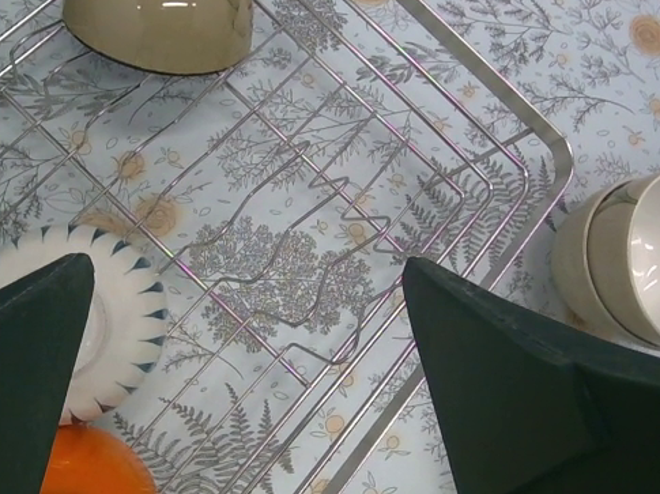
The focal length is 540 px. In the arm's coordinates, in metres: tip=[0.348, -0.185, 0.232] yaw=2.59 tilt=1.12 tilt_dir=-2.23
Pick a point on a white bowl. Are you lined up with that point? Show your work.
White bowl: at (653, 287)
Where the gripper would land if lowered vertically: (184, 306)
Gap right in the image ≈ 0.327 m
Gap up in the image ≈ 0.013 m
Image right, in the arm's axes = (cos(yaw), sin(yaw)) = (cos(2.59), sin(2.59)) = (-0.852, 0.524)
Image up, in the arm's axes = (-sin(yaw), cos(yaw)) = (-0.524, -0.852)
Move = gap right × image right + gap up × image up = 0.327 × (-0.852, 0.524) + 0.013 × (-0.524, -0.852) = (-0.285, 0.160) m
New position = tip + move = (0.348, -0.185) + (-0.285, 0.160) = (0.063, -0.025) m
Length of the move = √((-0.285)² + 0.160²) = 0.327 m
Lined up (within 0.02 m)? 0.327 ≥ 0.02, so no
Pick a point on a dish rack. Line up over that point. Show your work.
Dish rack: at (279, 180)
Where the gripper would land if lowered vertically: (184, 306)
Gap right in the image ≈ 0.064 m
Gap up in the image ≈ 0.089 m
Image right, in the arm's axes = (cos(yaw), sin(yaw)) = (cos(2.59), sin(2.59)) = (-0.852, 0.524)
Image up, in the arm's axes = (-sin(yaw), cos(yaw)) = (-0.524, -0.852)
Move = gap right × image right + gap up × image up = 0.064 × (-0.852, 0.524) + 0.089 × (-0.524, -0.852) = (-0.101, -0.042) m
New position = tip + move = (0.348, -0.185) + (-0.101, -0.042) = (0.247, -0.227) m
Length of the move = √((-0.101)² + (-0.042)²) = 0.109 m
Already lined up (within 0.02 m)? 0.109 ≥ 0.02, so no
